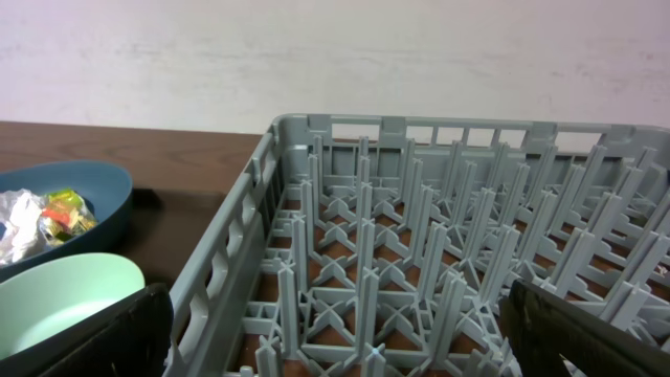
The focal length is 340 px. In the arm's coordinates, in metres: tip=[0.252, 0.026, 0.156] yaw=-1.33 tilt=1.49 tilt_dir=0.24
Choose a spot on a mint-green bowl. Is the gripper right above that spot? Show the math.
Mint-green bowl: at (57, 293)
Spot straight below the gripper: below the image
Offset right in the image ~ -0.223 m
Offset up in the image ~ 0.128 m
Image right, in the arm's axes = (cos(yaw), sin(yaw)) = (cos(-1.33), sin(-1.33)) = (0.238, -0.971)
Image up, in the arm's axes = (-sin(yaw), cos(yaw)) = (0.971, 0.238)
Move = offset right * image right + offset up * image up = -0.223 * (0.238, -0.971) + 0.128 * (0.971, 0.238) = (0.071, 0.247) m
Target = tip + move = (0.252, 0.026) + (0.071, 0.247) = (0.323, 0.273) m
Distance to move = sqrt(0.071**2 + 0.247**2) = 0.257 m
Lined up (within 0.02 m)? 0.257 >= 0.02, so no
